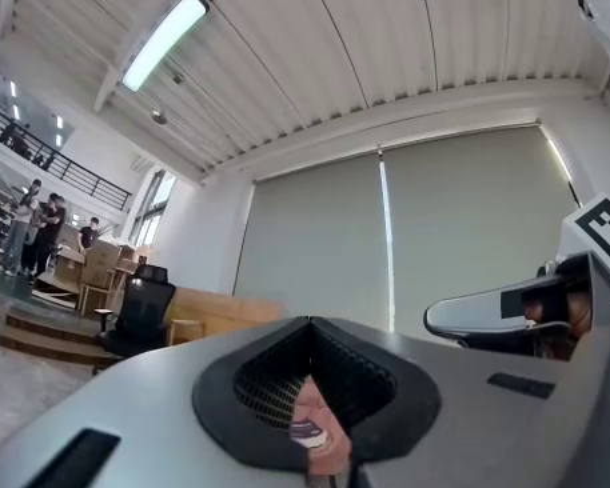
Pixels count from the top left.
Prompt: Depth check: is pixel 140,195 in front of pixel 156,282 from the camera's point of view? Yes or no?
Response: No.

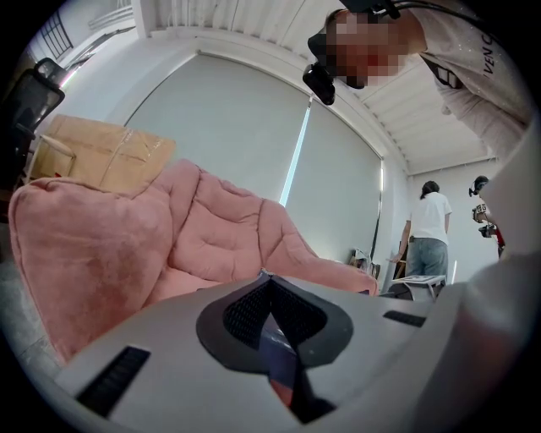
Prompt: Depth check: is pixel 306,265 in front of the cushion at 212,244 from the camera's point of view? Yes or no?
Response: Yes.

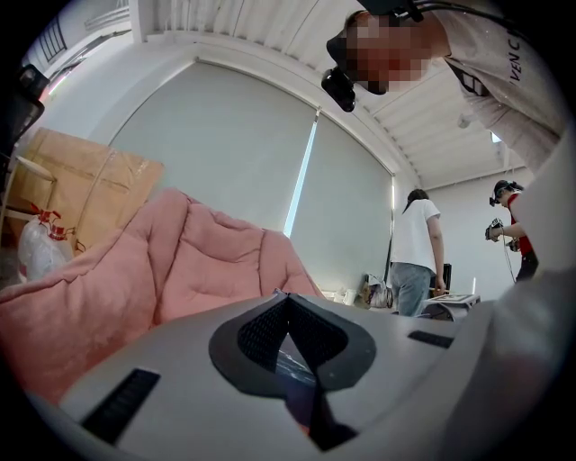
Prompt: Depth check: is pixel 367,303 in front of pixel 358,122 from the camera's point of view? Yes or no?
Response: Yes.

